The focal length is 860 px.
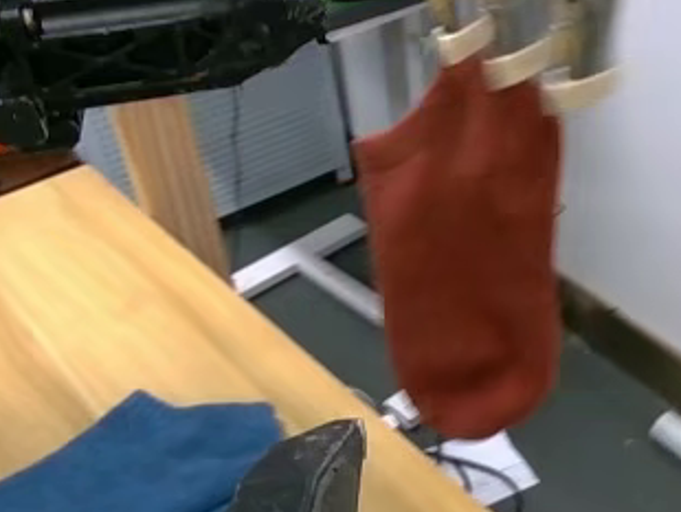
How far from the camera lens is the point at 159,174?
603 millimetres

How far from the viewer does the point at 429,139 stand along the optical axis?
0.340m

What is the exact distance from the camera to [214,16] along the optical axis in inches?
9.05

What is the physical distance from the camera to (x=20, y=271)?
0.564 metres

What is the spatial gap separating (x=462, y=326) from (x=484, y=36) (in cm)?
15.5

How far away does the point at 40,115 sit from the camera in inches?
9.40

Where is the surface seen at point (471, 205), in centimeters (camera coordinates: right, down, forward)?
(5.3, -2.0, 34.6)

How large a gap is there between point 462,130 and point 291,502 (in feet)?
0.881

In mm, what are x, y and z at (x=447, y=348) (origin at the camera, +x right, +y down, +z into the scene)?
(49, 42, 387)

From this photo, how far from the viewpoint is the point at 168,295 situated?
20.36 inches

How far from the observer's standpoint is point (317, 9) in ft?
0.805

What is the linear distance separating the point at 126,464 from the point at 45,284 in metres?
0.181

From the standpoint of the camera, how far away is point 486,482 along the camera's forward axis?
1116 mm

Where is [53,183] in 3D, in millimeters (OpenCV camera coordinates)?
(-204, -51, 655)

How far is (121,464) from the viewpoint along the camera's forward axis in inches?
15.86

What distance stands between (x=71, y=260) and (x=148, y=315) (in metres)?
0.090

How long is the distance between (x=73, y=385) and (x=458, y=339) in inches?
8.25
